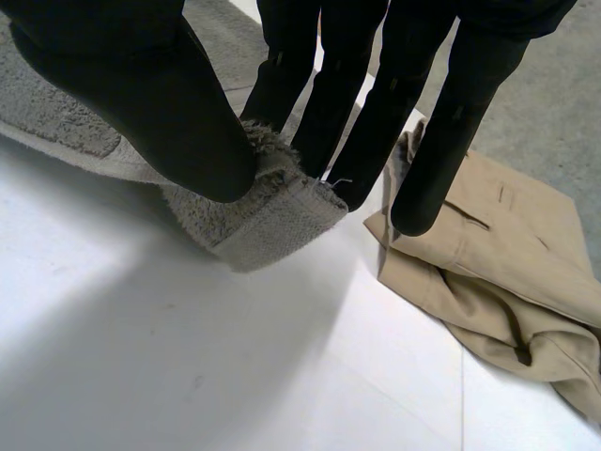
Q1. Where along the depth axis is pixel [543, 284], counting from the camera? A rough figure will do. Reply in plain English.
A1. Relative to the camera, pixel [543, 284] sits at a depth of 22 centimetres.

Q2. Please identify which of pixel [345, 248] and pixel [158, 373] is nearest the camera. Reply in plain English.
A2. In this photo, of pixel [345, 248] and pixel [158, 373], the one closer to the camera is pixel [158, 373].

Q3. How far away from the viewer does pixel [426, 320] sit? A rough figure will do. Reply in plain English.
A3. Pixel [426, 320] lies at roughly 23 centimetres from the camera.

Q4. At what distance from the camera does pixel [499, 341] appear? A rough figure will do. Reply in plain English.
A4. Seen from the camera, pixel [499, 341] lies at a depth of 24 centimetres.

